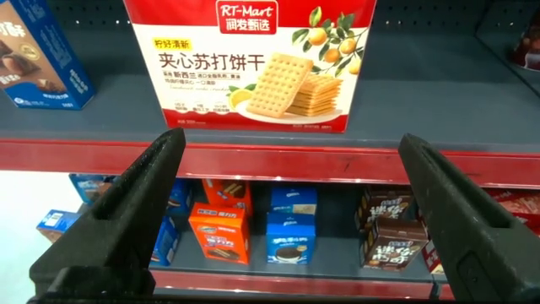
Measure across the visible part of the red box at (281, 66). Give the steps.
Actual size ≈ 22.5 cm
Endpoints: (147, 66), (360, 66)
Size in the image = 360 − 147 = 213 px
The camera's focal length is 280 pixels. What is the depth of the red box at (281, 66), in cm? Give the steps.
Depth = focal length × actual size / size in the image = 280 × 22.5 / 213 = 29.6 cm
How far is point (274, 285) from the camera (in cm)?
63.8
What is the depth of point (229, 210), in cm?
56.7
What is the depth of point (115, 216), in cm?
8.3
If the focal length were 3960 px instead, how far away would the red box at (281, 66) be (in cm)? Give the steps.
Depth = focal length × actual size / size in the image = 3960 × 22.5 / 213 = 418.3 cm
